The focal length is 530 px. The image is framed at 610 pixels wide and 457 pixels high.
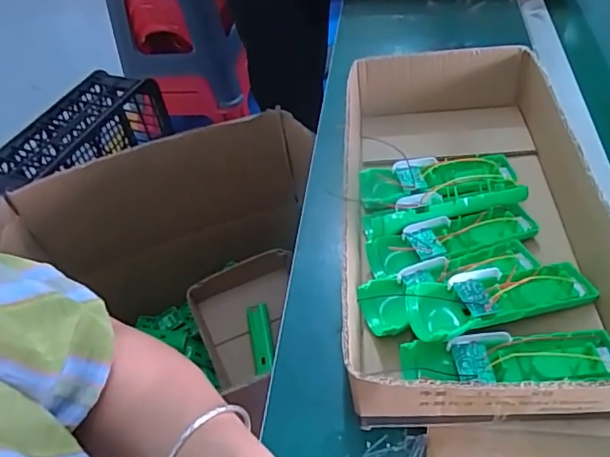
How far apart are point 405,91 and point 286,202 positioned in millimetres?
443

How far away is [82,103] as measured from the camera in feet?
3.681

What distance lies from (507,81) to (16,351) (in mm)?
588

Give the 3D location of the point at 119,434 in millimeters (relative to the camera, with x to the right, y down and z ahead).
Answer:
(-103, 114, 303)

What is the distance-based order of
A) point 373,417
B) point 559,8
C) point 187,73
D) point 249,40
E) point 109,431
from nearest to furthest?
point 109,431, point 373,417, point 559,8, point 249,40, point 187,73

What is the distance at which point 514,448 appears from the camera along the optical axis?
1.279 ft

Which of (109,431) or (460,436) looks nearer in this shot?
(109,431)

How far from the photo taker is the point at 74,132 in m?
1.094

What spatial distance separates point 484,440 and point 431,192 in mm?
241

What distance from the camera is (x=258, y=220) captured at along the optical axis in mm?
1076

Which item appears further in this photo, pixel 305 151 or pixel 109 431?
pixel 305 151

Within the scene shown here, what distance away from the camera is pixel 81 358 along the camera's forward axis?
31.1 centimetres

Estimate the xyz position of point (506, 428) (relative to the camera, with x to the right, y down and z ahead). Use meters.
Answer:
(0.153, 0.151, 0.391)

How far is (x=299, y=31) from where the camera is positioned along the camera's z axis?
1333 mm

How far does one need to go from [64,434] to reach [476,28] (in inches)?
32.97

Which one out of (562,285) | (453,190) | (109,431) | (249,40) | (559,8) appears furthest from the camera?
(249,40)

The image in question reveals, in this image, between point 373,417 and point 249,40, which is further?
point 249,40

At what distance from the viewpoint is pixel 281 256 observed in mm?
1122

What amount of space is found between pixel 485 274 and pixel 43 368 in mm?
324

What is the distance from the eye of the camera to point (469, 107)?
0.662m

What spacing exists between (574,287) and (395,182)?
20.3 centimetres

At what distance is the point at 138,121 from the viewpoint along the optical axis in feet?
4.176

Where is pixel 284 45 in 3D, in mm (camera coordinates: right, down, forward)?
(-51, -478, 1381)
